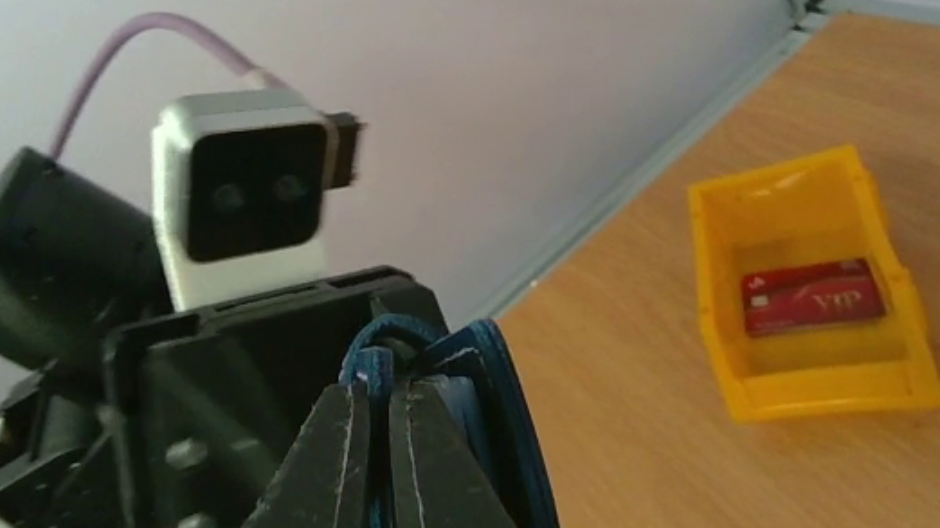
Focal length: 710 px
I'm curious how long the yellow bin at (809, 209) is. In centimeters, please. roughly 18 cm
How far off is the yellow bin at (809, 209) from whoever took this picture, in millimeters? roughly 545 mm
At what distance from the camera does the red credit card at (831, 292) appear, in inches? roughly 20 in
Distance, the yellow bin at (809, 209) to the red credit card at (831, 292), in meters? roughly 0.07 m
